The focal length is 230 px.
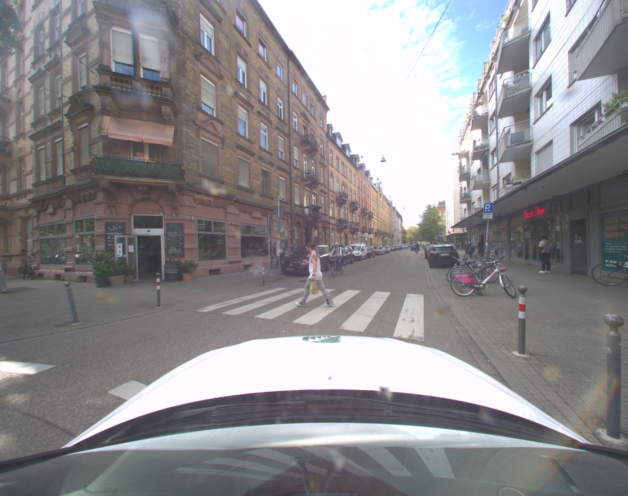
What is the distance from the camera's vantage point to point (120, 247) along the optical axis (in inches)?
401

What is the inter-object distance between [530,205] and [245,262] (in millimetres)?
17078

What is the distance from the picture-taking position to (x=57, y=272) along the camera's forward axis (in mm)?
12397

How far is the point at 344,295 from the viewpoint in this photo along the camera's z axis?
7.38 metres

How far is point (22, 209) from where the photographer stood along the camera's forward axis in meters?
14.5

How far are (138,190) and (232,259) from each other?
5676 mm

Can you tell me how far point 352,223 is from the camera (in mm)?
39805

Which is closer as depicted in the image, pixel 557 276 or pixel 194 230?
pixel 557 276

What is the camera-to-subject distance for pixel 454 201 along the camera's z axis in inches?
1731

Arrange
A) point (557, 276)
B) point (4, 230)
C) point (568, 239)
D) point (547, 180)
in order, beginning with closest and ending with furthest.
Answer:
1. point (547, 180)
2. point (557, 276)
3. point (568, 239)
4. point (4, 230)

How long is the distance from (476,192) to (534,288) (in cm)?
2042

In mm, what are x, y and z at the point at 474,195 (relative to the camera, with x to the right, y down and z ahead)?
(16969, -5537, 25601)

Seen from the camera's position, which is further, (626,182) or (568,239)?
(568,239)

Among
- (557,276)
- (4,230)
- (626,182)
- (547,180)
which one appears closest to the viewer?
(626,182)

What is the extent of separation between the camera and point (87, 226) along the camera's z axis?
11.5 meters

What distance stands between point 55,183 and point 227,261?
969cm

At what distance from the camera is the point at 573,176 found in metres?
7.71

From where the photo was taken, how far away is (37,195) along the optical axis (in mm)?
13487

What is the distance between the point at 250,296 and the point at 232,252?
729cm

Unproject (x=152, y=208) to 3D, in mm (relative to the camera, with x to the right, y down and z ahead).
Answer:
(-7857, -1799, 11140)

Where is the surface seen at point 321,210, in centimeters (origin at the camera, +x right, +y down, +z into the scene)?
(34, -411, 2744)

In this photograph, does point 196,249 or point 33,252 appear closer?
point 196,249

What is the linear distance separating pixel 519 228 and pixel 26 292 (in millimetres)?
26161
